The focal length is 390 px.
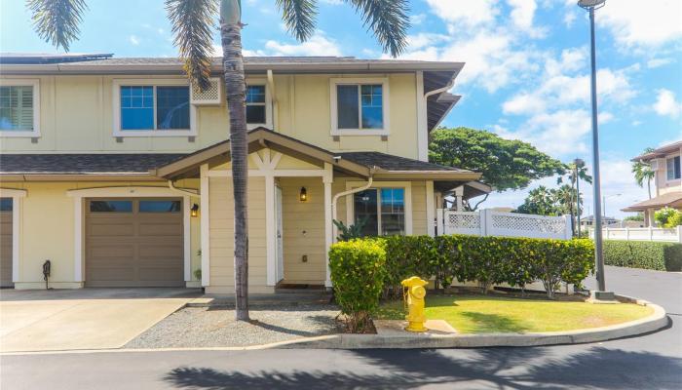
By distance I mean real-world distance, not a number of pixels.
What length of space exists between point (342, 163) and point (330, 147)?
8.60 feet

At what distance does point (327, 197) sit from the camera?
8.81m

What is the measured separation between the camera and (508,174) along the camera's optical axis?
31.0 m

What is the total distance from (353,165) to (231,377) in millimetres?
4947

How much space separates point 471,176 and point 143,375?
774 centimetres

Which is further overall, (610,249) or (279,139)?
(610,249)

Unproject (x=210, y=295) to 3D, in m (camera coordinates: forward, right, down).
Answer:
(8.81, -2.90, 2.25)

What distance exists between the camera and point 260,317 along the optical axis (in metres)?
7.30

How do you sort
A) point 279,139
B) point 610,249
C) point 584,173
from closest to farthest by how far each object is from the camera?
point 279,139
point 610,249
point 584,173

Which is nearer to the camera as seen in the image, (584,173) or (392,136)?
(392,136)

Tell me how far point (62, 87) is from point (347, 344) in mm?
10829

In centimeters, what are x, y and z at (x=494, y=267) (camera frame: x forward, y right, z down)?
(926, 360, 170)

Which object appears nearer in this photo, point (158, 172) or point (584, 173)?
point (158, 172)

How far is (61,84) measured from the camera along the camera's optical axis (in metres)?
11.1

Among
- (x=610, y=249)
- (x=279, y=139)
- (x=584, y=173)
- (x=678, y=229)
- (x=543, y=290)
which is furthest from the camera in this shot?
(x=584, y=173)

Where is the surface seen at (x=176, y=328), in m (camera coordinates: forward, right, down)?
(6.70, -2.79, 2.26)

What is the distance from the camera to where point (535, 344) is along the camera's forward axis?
582 cm

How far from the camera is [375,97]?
11.0 metres

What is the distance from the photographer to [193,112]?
11.0 m

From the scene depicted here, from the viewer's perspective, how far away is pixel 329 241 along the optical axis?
8602mm

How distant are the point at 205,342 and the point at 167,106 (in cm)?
752

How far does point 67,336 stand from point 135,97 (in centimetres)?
708

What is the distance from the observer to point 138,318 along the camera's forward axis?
7.29m
